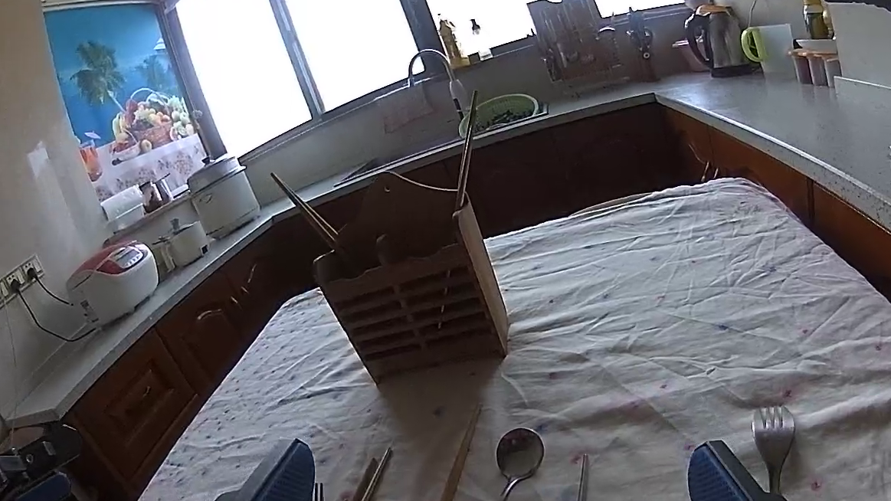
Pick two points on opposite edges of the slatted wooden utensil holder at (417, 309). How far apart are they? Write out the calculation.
Actual span ≈ 18.8 cm
Opposite edges: (373, 181), (435, 364)
Span in the image = √((435 - 373)² + (364 - 181)²) = 193 px
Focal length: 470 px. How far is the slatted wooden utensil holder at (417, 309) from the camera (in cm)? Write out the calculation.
Distance from the camera = focal length · actual span / span in the image = 470 · 18.8 / 193 = 45.8 cm
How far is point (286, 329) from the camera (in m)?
0.683
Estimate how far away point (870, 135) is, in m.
0.492
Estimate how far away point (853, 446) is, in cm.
21.9
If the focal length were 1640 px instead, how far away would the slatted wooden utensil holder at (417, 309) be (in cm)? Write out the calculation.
Distance from the camera = focal length · actual span / span in the image = 1640 · 18.8 / 193 = 159.8 cm
